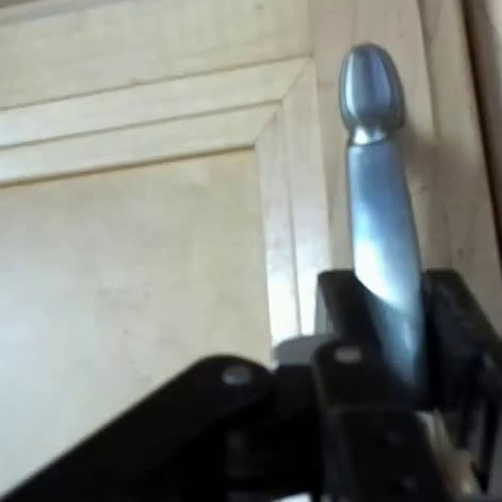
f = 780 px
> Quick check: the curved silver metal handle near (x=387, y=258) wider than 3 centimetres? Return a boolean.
false
